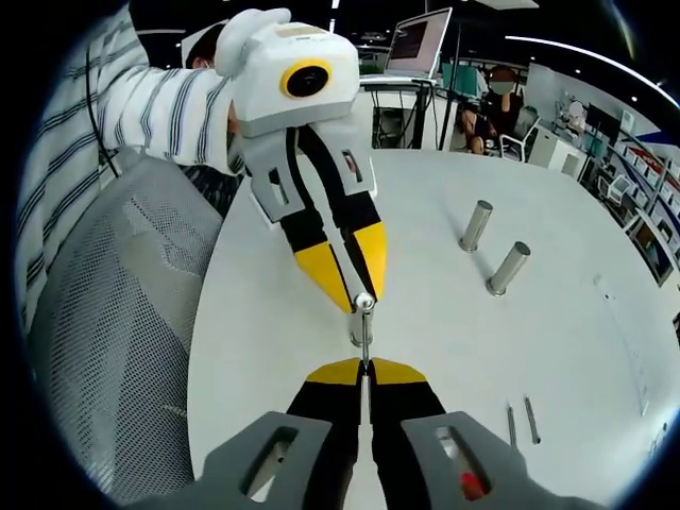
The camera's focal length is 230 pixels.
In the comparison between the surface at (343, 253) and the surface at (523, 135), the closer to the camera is the surface at (343, 253).
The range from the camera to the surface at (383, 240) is 13.7 centimetres.
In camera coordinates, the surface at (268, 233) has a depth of 27.4 centimetres.
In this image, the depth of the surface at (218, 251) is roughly 25.2 centimetres.
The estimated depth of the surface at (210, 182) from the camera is 56.0 centimetres.
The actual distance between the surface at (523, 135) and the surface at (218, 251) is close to 238.5 centimetres.
